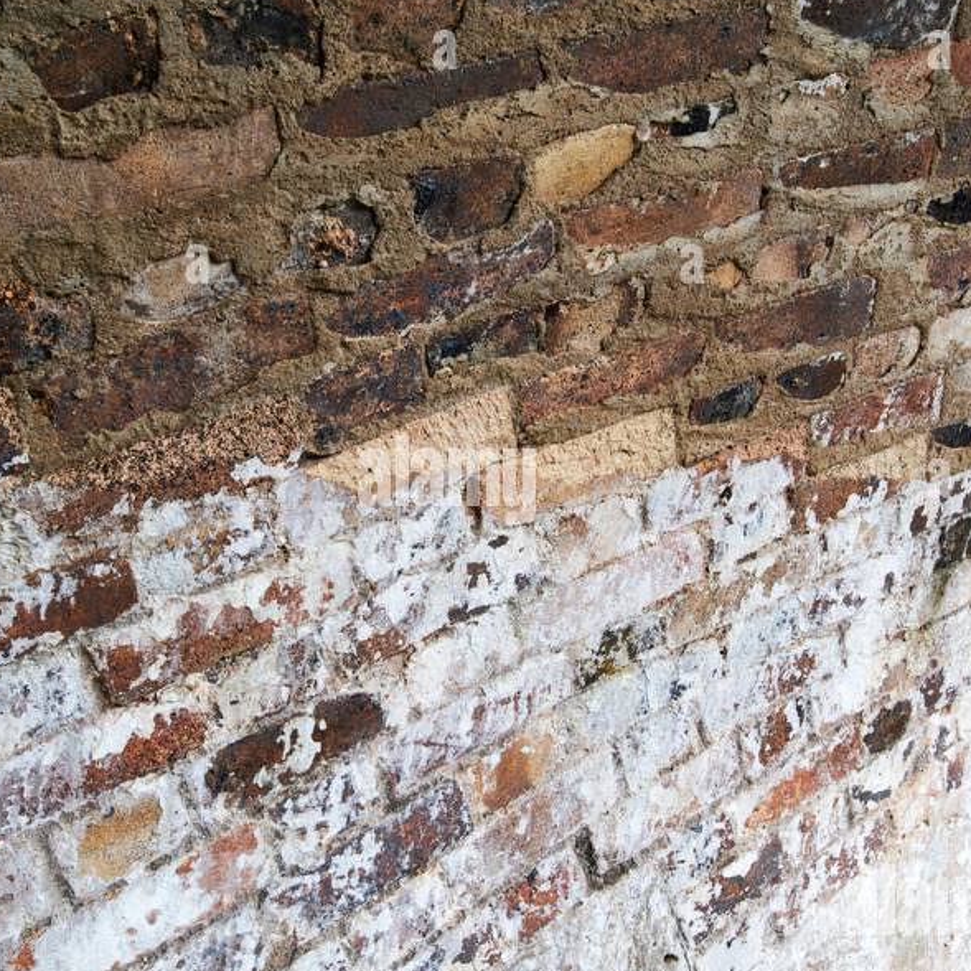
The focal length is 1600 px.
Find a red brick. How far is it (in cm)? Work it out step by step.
Location: (417, 96)
Edges: (299, 124), (541, 68)
Size in the image = √((541 − 299)² + (124 − 68)²) = 248 px
Actual size ≈ 18.7 cm
Distance = focal length × actual size ÷ size in the image = 1600 × 18.7 ÷ 248 = 120.6 cm
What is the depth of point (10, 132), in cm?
107.2
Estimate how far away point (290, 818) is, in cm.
141.3
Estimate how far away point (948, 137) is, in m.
1.533
